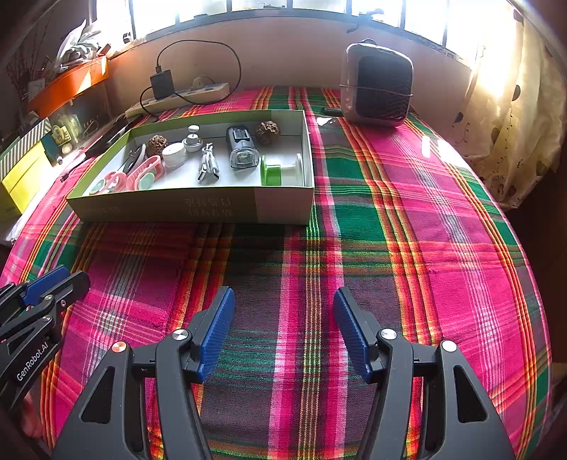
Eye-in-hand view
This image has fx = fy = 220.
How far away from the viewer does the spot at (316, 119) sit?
Around 11.5 in.
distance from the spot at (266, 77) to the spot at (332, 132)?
Around 12.6 in.
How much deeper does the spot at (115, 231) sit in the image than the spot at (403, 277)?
Around 1.0 in.
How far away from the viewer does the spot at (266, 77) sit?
Around 16.8 in.
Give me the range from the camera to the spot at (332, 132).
Around 10.3 in.
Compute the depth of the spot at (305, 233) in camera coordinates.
Around 6.0 in.
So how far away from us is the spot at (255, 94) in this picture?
Around 15.4 in.
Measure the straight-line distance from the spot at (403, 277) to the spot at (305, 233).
Around 3.0 in.
